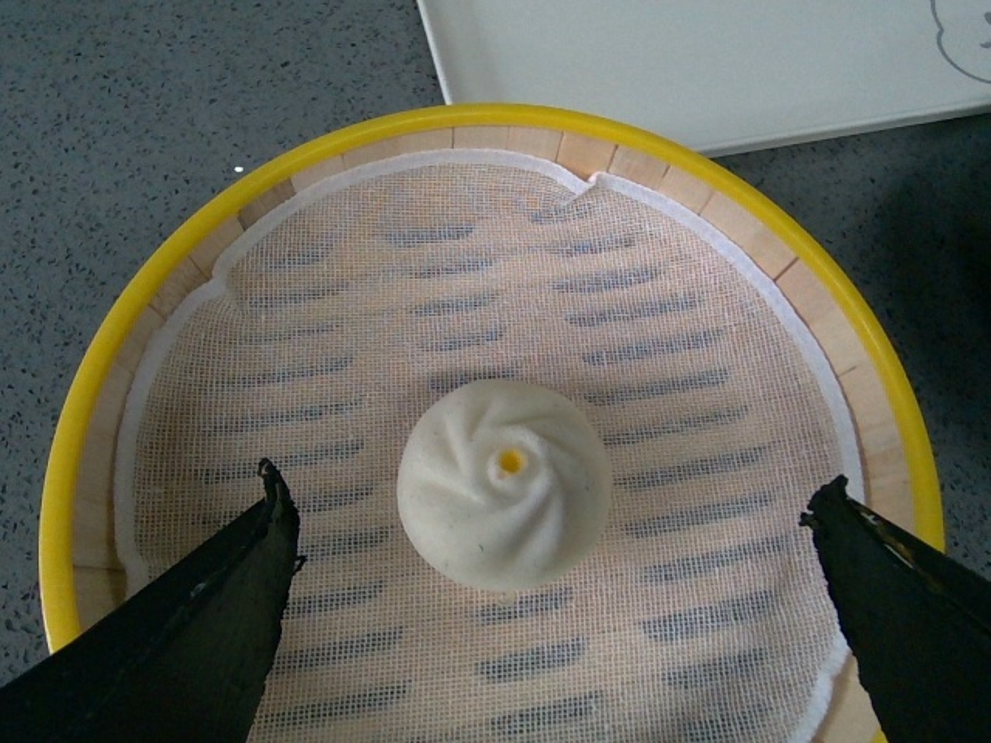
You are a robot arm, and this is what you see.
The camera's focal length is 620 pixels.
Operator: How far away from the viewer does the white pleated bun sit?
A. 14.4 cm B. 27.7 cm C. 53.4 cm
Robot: A.
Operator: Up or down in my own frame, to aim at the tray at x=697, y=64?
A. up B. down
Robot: A.
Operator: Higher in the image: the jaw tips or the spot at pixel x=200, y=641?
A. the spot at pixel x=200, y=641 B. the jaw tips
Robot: B.
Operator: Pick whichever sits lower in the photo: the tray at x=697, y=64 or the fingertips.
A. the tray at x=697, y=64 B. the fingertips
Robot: B.
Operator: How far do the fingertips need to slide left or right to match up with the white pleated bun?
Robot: left 0.7 cm
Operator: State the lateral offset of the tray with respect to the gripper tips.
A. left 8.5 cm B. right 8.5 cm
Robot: B.
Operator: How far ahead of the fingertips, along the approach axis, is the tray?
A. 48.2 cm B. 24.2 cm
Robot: B.
